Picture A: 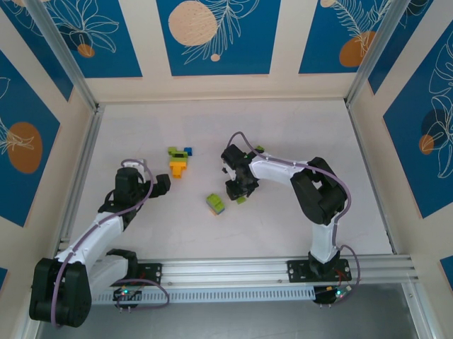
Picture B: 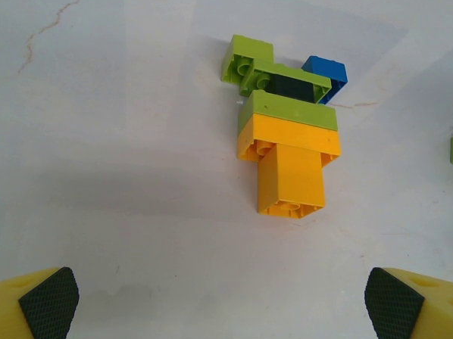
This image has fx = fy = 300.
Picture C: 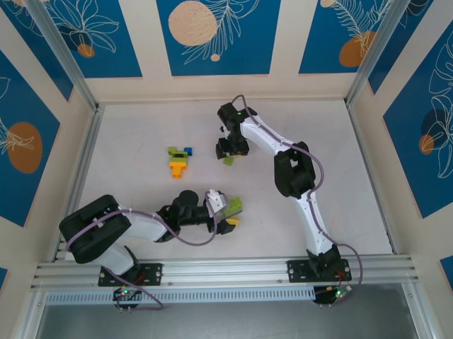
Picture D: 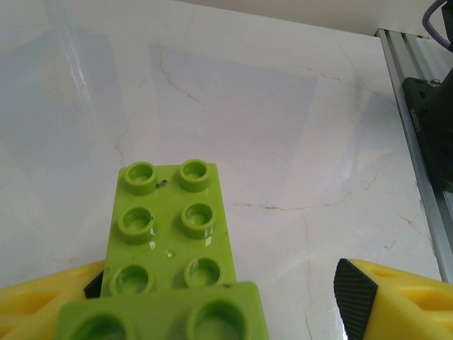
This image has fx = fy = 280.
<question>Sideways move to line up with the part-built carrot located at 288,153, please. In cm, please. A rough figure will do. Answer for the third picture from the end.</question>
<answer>Right 4 centimetres.</answer>
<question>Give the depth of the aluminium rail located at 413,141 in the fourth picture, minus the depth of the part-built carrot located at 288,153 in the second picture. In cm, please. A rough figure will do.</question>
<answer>10 centimetres.</answer>
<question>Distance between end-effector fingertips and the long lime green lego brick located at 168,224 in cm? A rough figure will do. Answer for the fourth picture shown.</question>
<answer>3 centimetres.</answer>
